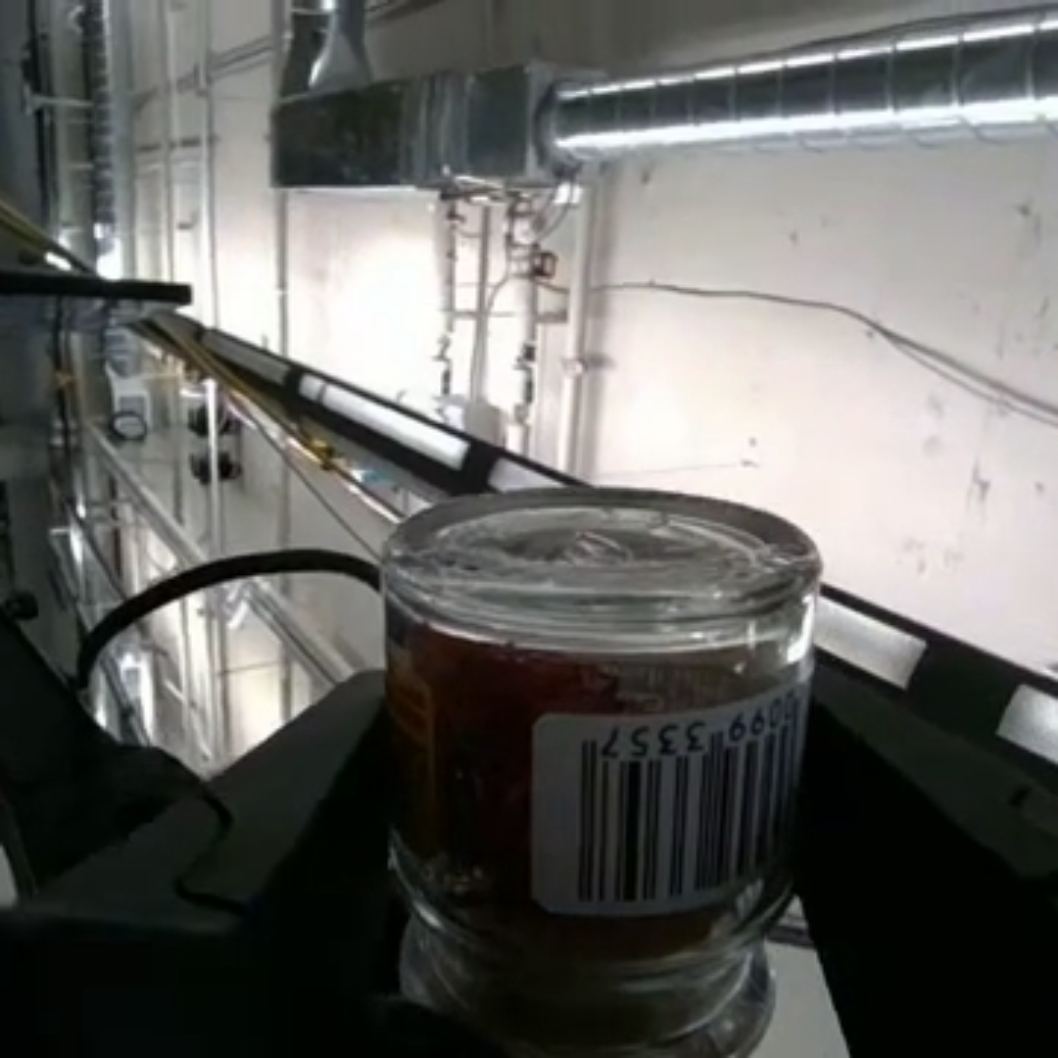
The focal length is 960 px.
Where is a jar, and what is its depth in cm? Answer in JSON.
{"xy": [595, 606], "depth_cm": 7.8}
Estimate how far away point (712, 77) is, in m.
1.778
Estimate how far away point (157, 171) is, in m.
4.242
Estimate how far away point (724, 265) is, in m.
2.073
